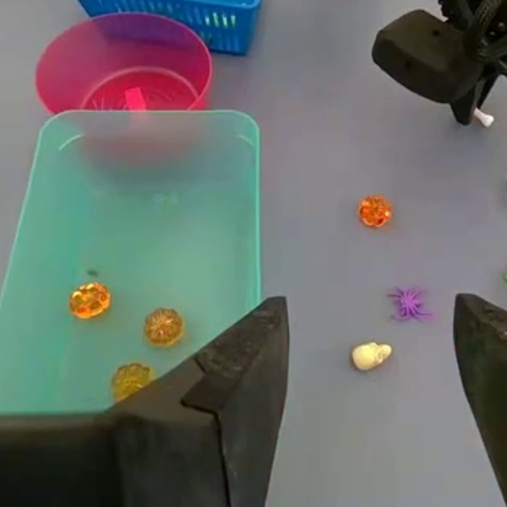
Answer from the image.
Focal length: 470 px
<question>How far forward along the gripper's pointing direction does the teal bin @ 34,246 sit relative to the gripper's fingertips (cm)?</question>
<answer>About 14.2 cm.</answer>
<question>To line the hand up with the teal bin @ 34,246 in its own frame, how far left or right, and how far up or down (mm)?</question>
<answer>Shift 168 mm left and 35 mm down.</answer>
